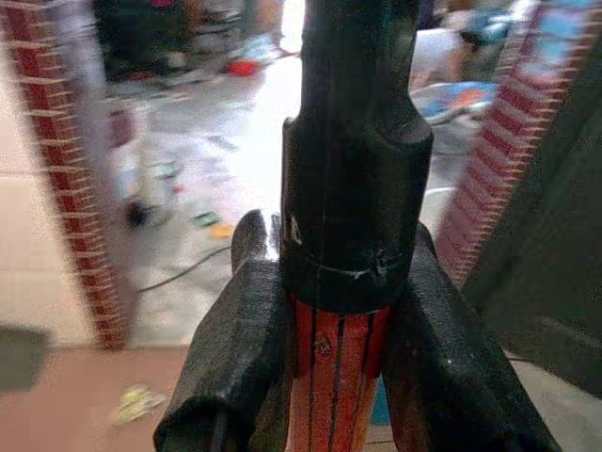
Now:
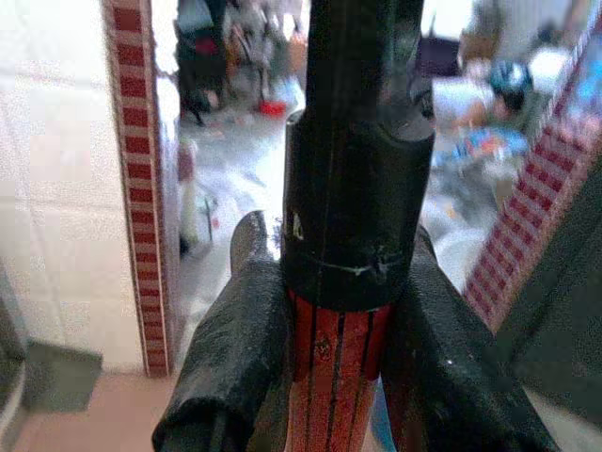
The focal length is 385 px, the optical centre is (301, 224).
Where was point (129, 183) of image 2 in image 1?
[37, 142]
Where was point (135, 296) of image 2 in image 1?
[75, 269]
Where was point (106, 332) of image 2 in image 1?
[48, 308]
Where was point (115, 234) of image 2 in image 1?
[34, 201]
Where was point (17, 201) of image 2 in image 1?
out of view
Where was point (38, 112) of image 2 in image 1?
out of view
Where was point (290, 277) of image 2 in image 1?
on the gripper
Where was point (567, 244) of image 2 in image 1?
[533, 192]
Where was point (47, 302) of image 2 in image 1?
out of view
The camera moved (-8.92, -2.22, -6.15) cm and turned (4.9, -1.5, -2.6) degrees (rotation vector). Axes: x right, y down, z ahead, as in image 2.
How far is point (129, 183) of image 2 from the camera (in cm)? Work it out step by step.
Same point in image 1: (37, 142)
Lens distortion: small
Without the rotation = (37, 142) rotated by (-4.9, 1.5, 2.6) degrees = (59, 166)
Disparity in x = 59 - 129 = -70 px
Pixels from centre = 59 - 301 = -242 px
Depth = (focal length · move right - pixels from centre · move ahead) / disparity = (385 · (-8.92) - (-242) · (-6.15)) / (-70) = (-3434.2 - 1488.3) / (-70) = -4922.5 / (-70) = 70.3 cm
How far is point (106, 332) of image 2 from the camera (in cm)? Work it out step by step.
Same point in image 1: (48, 308)
Lens distortion: small
Without the rotation = (48, 308) rotated by (-4.9, 1.5, 2.6) degrees = (53, 330)
Disparity in x = 53 - 106 = -53 px
Pixels from centre = 53 - 301 = -248 px
Depth = (focal length · move right - pixels from centre · move ahead) / disparity = (385 · (-8.92) - (-248) · (-6.15)) / (-53) = (-3434.2 - 1525.2) / (-53) = -4959.4 / (-53) = 93.6 cm
